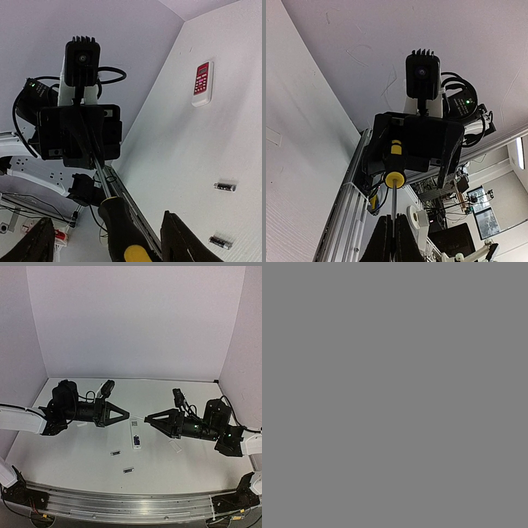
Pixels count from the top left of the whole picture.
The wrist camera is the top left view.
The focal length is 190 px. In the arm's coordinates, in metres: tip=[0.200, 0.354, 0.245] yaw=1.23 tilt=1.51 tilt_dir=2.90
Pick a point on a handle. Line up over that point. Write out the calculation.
Handle: at (119, 224)
Going straight down, the gripper lands at: (260, 245)
Offset right in the picture ≈ 0.016 m, after correcting for the viewing angle (in raw pixels, the point is left of the landing spot)
Offset up in the picture ≈ -0.006 m, after correcting for the viewing angle (in raw pixels, the point is above the landing spot)
Picture right, in the arm's axes = (cos(yaw), sin(yaw)) = (cos(1.23), sin(1.23)) = (0.334, 0.942)
Picture up, in the arm's axes = (-sin(yaw), cos(yaw)) = (-0.942, 0.334)
Move = offset right × picture right + offset up × picture up = 0.016 × (0.334, 0.942) + (-0.006) × (-0.942, 0.334) = (0.011, 0.013) m
Target = tip + move = (0.200, 0.354) + (0.011, 0.013) = (0.211, 0.367) m
Length of the move = √(0.011² + 0.013²) = 0.017 m
Lined up to begin with (within 0.02 m)? 0.017 < 0.02, so yes
